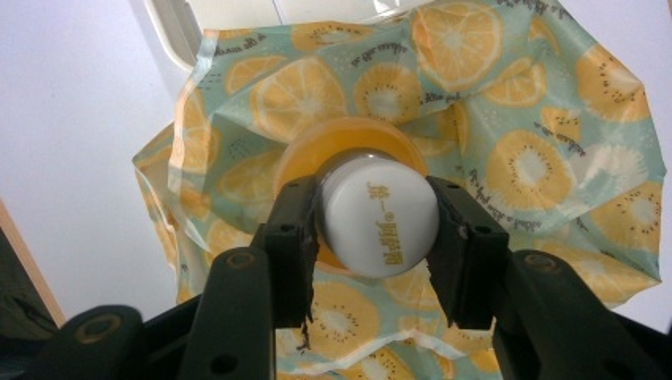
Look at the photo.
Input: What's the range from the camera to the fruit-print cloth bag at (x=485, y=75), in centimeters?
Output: It's 19.2 cm away.
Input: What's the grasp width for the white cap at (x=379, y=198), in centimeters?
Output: That'd be about 3.0 cm.
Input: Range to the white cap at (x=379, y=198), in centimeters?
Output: Around 8.9 cm.
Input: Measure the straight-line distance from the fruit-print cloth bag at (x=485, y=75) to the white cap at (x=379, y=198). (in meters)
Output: Close to 0.142 m.
